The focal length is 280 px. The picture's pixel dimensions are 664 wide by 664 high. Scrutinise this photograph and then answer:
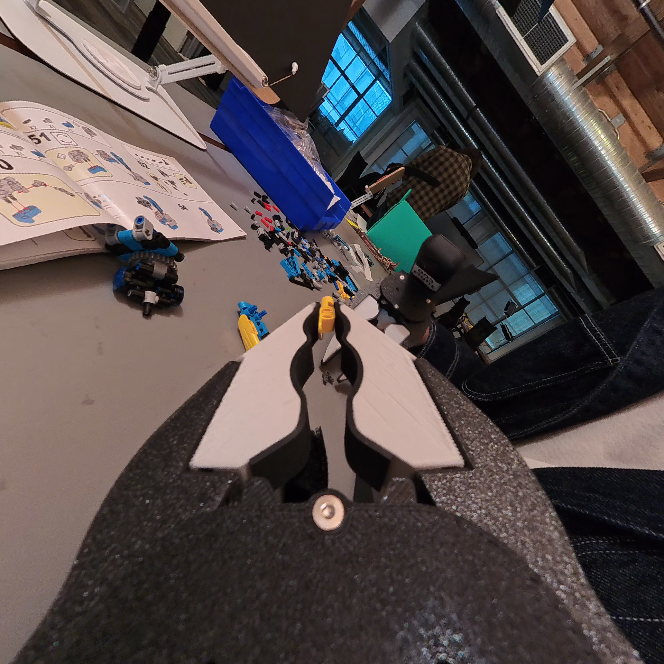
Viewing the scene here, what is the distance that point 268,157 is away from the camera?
536mm

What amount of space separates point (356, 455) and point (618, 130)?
484.1 cm

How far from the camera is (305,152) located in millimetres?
602

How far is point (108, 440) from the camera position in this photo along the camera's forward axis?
131 mm

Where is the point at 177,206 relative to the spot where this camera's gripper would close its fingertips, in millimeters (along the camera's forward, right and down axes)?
(127, -156, -111)

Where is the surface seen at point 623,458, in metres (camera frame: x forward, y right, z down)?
(0.221, 0.231, 0.101)

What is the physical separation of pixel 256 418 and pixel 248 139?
62.0cm

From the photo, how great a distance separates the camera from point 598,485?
0.189 m

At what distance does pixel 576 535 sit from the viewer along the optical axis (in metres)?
0.180

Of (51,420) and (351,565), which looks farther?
(51,420)

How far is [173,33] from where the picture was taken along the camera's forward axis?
3.209m

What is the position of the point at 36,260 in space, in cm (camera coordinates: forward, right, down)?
(14.8, -15.7, -3.8)

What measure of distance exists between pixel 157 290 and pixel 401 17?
6367 mm

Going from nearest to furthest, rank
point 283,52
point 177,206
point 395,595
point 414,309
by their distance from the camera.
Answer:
point 395,595, point 177,206, point 414,309, point 283,52

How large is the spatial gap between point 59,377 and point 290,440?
0.134 m

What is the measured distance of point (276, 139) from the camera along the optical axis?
0.518 m

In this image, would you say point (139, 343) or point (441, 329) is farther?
point (441, 329)

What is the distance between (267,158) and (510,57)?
3.729 m

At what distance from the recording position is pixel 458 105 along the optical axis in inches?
183.01

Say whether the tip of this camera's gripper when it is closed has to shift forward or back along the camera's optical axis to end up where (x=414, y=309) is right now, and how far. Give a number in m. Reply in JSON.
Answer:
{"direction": "forward", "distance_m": 0.185}

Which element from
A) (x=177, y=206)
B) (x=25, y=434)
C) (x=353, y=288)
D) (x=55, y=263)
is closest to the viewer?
(x=25, y=434)

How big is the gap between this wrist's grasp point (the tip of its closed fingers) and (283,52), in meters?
0.472

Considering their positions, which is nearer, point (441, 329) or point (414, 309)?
point (414, 309)

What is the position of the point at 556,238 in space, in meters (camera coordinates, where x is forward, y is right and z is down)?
(4.383, 3.540, -1.467)

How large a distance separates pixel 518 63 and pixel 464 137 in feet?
8.285

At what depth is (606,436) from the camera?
0.783 ft

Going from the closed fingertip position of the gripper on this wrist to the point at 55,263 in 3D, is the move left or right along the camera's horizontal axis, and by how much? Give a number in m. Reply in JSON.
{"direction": "left", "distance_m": 0.161}
